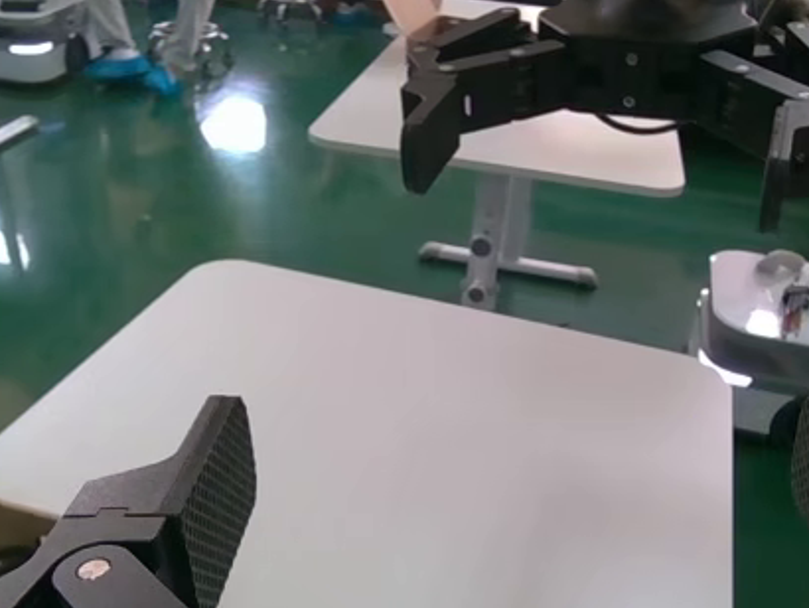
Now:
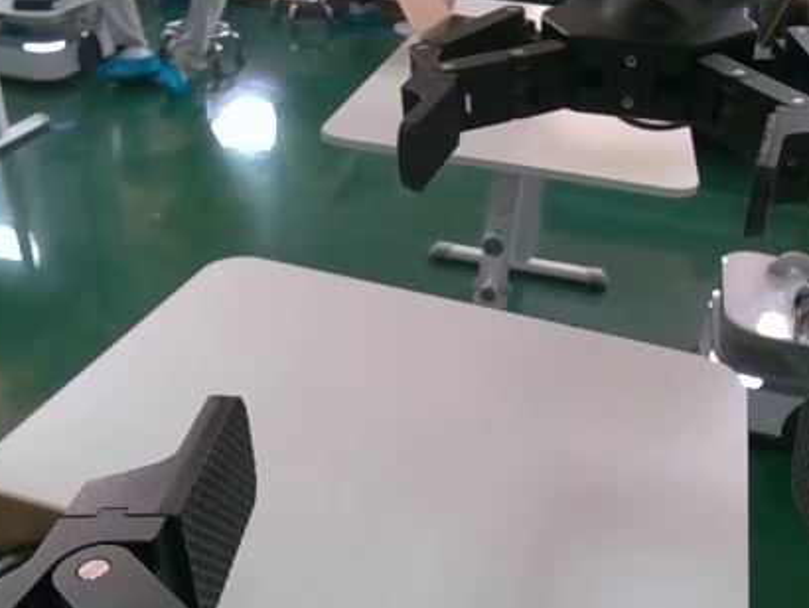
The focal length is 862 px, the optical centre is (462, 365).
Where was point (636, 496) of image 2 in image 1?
[621, 496]
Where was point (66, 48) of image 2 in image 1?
[53, 50]
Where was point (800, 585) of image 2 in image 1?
[789, 582]
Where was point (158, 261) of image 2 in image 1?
[147, 263]
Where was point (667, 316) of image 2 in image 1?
[656, 316]
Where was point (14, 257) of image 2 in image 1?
[3, 260]
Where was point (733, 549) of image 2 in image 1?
[717, 548]
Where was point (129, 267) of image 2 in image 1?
[118, 269]
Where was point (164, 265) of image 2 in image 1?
[153, 267]
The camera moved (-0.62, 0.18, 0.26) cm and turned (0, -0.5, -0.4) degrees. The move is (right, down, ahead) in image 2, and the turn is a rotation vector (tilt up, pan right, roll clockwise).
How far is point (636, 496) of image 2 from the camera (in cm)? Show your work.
Match in image 1: (621, 496)
Lens distortion: small
With the camera's turn undone = (621, 496) rotated by (0, 0.5, 0.4) degrees = (628, 497)
Parallax in x = 628 - 636 = -8 px, too small to triangulate
Estimated depth ~ 70.3 cm
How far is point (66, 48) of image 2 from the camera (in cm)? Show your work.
Match in image 1: (53, 50)
Lens distortion: small
With the camera's turn undone = (53, 50) rotated by (0, 0.5, 0.4) degrees = (64, 48)
Parallax in x = 64 - 66 = -2 px, too small to triangulate
Estimated depth ~ 358.4 cm
